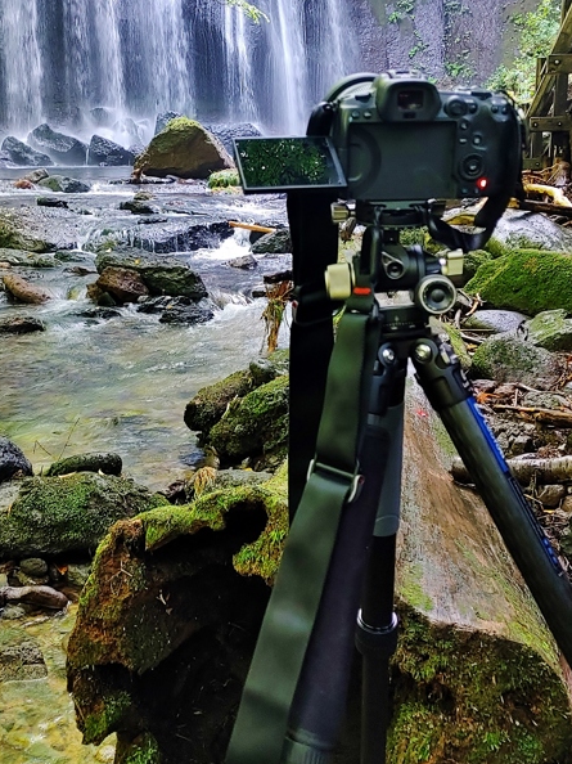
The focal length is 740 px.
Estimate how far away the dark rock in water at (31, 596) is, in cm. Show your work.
Opposite edges: (2, 591), (68, 601)
Physical span: about 25.5 cm
Span in pixels = sqrt((68 - 2)^2 + (601 - 591)^2) = 67 px
Depth = focal length * physical span / span in pixels = 740 * 25.5 / 67 = 281.6 cm
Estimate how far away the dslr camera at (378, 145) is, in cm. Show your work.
Opposite edges: (235, 141), (521, 141)
Physical span: about 36.0 cm
Span in pixels = 521 - 235 = 286 px
Depth = focal length * physical span / span in pixels = 740 * 36.0 / 286 = 93.1 cm
